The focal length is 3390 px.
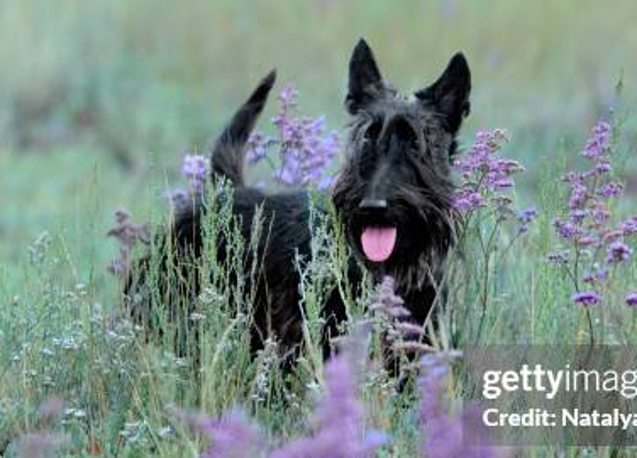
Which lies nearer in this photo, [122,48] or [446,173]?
[446,173]

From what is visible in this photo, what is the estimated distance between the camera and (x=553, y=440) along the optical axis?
9.85 metres

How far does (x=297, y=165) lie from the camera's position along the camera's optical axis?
1374 centimetres

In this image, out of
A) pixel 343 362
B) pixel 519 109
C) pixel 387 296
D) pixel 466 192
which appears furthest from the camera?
pixel 519 109

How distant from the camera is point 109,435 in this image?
10629 millimetres

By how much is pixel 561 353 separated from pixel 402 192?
4.03ft

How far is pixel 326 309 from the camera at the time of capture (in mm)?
12358

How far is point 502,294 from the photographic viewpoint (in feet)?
37.4

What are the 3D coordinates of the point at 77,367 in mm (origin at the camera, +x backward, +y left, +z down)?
(-11438, 815, 466)

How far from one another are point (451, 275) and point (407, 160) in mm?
431

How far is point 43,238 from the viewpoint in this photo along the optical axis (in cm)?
1250

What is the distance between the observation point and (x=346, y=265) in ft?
37.0

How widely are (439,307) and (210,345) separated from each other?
94 cm

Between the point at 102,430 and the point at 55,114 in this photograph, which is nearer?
the point at 102,430

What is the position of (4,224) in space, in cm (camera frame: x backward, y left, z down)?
(-2185, 202, -3)

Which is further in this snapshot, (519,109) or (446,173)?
(519,109)

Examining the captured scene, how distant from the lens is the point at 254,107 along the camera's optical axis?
14130mm

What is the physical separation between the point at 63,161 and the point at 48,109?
249 cm

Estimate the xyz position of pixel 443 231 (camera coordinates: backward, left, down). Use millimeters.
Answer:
(-11925, -439, 9)

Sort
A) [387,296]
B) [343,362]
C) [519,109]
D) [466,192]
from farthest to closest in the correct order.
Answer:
[519,109]
[466,192]
[387,296]
[343,362]

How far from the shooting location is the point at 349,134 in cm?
1211

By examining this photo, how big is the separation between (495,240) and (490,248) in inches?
59.8

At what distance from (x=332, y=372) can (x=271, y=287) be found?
245 inches
